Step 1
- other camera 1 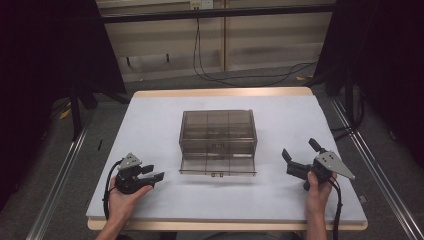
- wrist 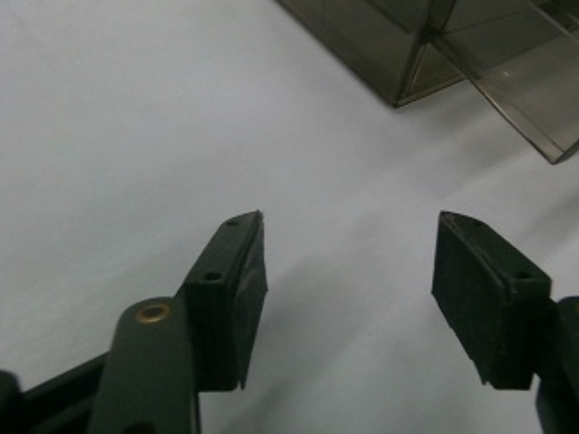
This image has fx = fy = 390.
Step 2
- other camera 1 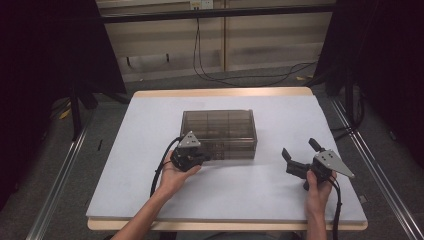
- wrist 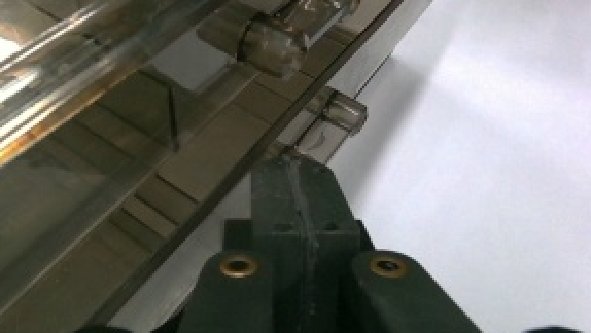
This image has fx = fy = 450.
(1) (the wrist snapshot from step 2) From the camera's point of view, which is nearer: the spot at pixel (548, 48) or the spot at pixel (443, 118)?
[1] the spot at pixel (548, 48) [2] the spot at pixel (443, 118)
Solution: 2
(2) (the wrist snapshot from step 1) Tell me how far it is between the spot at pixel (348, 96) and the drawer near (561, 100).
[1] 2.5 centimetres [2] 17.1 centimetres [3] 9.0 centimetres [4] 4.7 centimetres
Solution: 3
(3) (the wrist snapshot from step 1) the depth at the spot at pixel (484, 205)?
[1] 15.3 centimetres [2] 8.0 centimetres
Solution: 1
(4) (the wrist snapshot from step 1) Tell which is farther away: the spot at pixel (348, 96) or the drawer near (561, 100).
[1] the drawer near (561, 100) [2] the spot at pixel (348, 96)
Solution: 2
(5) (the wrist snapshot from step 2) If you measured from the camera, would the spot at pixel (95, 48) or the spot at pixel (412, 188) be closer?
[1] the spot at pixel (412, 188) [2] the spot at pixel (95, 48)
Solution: 2
